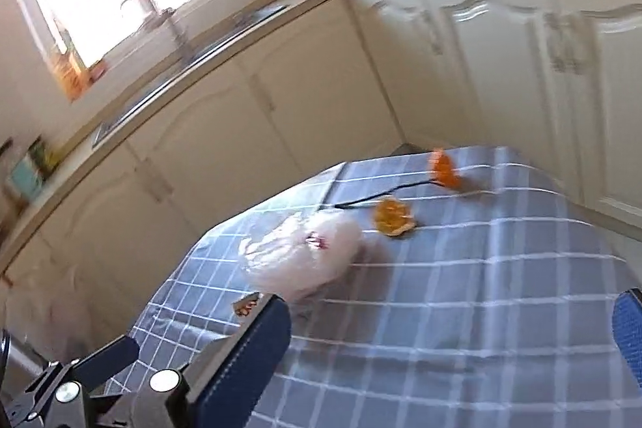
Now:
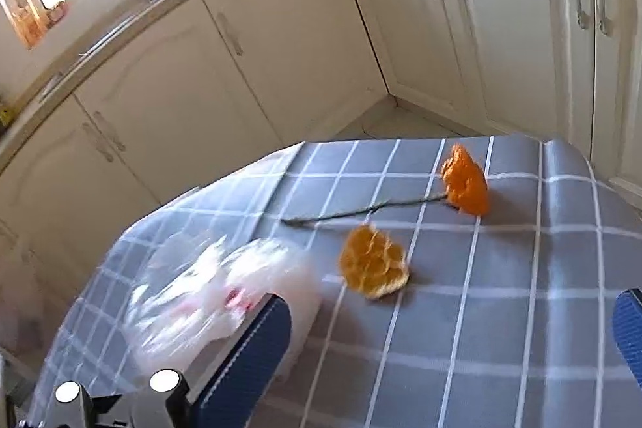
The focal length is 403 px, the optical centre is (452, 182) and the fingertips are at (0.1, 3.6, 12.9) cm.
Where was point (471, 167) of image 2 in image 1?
[446, 160]
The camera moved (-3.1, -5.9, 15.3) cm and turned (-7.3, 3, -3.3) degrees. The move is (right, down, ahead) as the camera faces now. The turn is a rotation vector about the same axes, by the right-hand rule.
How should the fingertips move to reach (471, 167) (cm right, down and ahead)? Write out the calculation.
In image 1: (446, 160)
Lens distortion: small
Without the rotation = (446, 160) rotated by (7.3, -3, 3.3) degrees = (427, 107)
Shift in y = 107 − 167 = -60 px
Pixels from centre = 107 − 182 = -75 px
Depth = (focal length × move down − pixels from centre × move ahead) / shift = (403 × (-5.9) − (-75) × 15.3) / (-60) = (-2377.7 − (-1147.5)) / (-60) = -1230.2 / (-60) = 20.5 cm
Right of the camera = (x − centre x) × depth / focal length = (471 − 452) × 20.5 / 403 = 1.0 cm
Down from the camera = (y − centre y) × depth / focal length = (167 − 182) × 20.5 / 403 = -0.8 cm
Offset = (right, down, depth) − fingertips = (1.0, -0.8, 20.5) − (0.1, 3.6, 12.9) = (0.9, -4.4, 7.6) cm
If I closed now, would that point be between the fingertips? no
